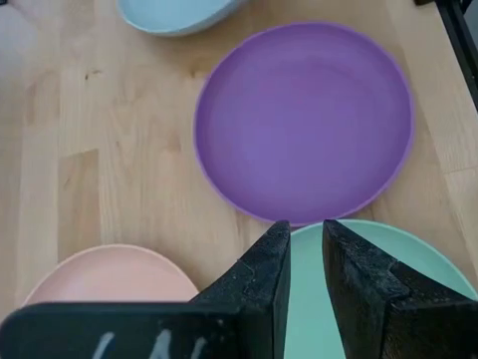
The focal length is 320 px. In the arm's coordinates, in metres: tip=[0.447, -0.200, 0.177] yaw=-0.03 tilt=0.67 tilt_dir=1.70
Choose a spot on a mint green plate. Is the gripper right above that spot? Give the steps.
Mint green plate: pixel (313, 340)
Going straight down, the gripper lands at: (317, 268)
Offset right in the image ≈ -0.005 m
Offset up in the image ≈ -0.055 m
Image right, in the arm's axes = (cos(yaw), sin(yaw)) = (cos(-0.03), sin(-0.03)) = (1.000, -0.030)
Image up, in the arm's axes = (-sin(yaw), cos(yaw)) = (0.030, 1.000)
Move = offset right × image right + offset up × image up = -0.005 × (1.000, -0.030) + (-0.055) × (0.030, 1.000) = (-0.007, -0.055) m
Goal = tip + move = (0.447, -0.200) + (-0.007, -0.055) = (0.440, -0.255) m
Length of the move = √((-0.007)² + (-0.055)²) = 0.055 m
Lined up (within 0.02 m)? 0.055 ≥ 0.02, so no
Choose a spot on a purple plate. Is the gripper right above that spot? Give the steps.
Purple plate: pixel (305, 121)
Going straight down, the gripper lands at: (317, 268)
Offset right in the image ≈ -0.006 m
Offset up in the image ≈ 0.135 m
Image right, in the arm's axes = (cos(yaw), sin(yaw)) = (cos(-0.03), sin(-0.03)) = (1.000, -0.030)
Image up, in the arm's axes = (-sin(yaw), cos(yaw)) = (0.030, 1.000)
Move = offset right × image right + offset up × image up = -0.006 × (1.000, -0.030) + 0.135 × (0.030, 1.000) = (-0.002, 0.135) m
Goal = tip + move = (0.447, -0.200) + (-0.002, 0.135) = (0.445, -0.065) m
Length of the move = √((-0.002)² + 0.135²) = 0.135 m
Lined up (within 0.02 m)? 0.135 ≥ 0.02, so no
